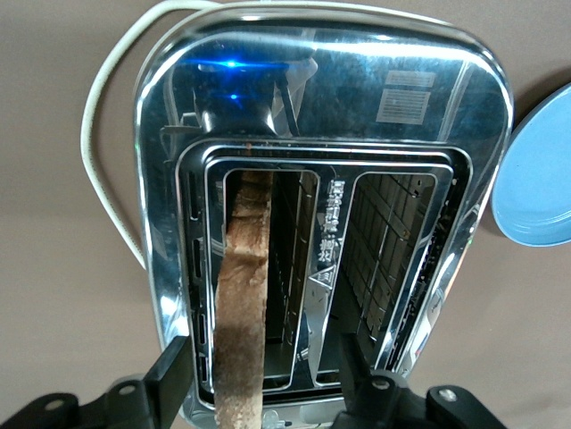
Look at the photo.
**Can you tell me which is farther away, the point at [76, 105] or the point at [335, 304]?**
The point at [76, 105].

**distance camera the point at [437, 63]**
118mm.

**Is the point at [288, 371] nearer to the point the photo was taken from than the point at [361, 147]?**
No.

**Distance of the point at [166, 84] from the lens?**
111mm.

**Tell me how far it is between the point at [489, 222] and the point at [166, 84].**
404mm.

**I want to know how far the point at [335, 304] is from the point at [288, 371].**
51mm.

